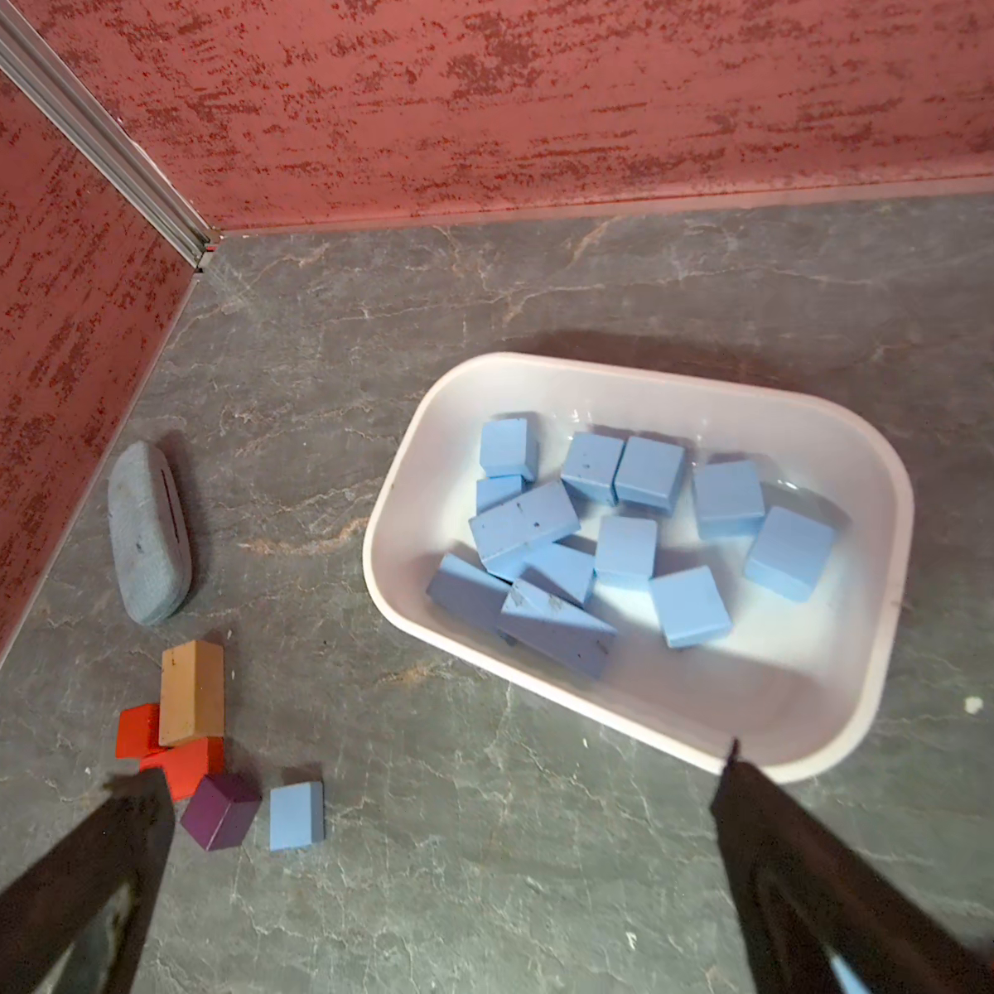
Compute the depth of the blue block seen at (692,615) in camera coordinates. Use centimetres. about 27.2 cm
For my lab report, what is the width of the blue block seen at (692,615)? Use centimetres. about 3.0 cm
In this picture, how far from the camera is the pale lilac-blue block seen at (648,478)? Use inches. about 12.1 in
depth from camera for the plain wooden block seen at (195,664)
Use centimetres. about 38.1 cm
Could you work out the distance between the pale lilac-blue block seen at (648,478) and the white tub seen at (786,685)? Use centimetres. about 11.5 cm
